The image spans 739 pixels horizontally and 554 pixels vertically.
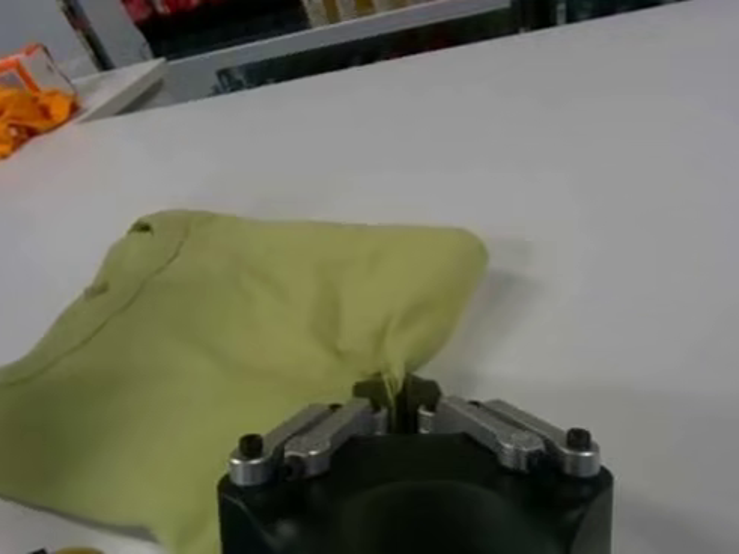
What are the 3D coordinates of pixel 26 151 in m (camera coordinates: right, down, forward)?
(-0.499, -0.183, 0.741)

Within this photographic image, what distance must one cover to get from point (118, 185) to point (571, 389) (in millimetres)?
504

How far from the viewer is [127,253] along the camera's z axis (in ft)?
1.24

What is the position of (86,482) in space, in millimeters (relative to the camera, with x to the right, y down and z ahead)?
(-140, 102, 250)

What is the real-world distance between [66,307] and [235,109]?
1.071 feet

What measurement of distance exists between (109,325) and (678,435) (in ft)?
1.05

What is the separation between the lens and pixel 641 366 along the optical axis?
21.3 cm

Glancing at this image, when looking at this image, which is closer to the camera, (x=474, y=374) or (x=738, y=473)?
(x=738, y=473)

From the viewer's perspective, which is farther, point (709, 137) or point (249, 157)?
point (249, 157)

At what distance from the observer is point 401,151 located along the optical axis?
418 mm

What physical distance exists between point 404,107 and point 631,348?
0.33m

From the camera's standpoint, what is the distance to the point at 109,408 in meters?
0.28

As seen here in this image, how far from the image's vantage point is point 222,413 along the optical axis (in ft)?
0.88

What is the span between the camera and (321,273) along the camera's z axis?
29.4 cm

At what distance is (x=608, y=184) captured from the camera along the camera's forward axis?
0.31 metres

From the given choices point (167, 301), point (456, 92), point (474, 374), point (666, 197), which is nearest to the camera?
point (474, 374)

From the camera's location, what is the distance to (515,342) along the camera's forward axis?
0.796 ft

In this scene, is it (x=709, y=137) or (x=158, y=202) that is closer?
(x=709, y=137)

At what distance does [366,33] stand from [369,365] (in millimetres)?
966

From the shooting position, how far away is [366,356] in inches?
10.48

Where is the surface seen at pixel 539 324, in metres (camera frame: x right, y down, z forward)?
(0.085, 0.024, 0.247)

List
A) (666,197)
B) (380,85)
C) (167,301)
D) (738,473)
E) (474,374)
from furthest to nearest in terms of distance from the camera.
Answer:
(380,85)
(167,301)
(666,197)
(474,374)
(738,473)

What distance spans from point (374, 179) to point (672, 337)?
0.802ft
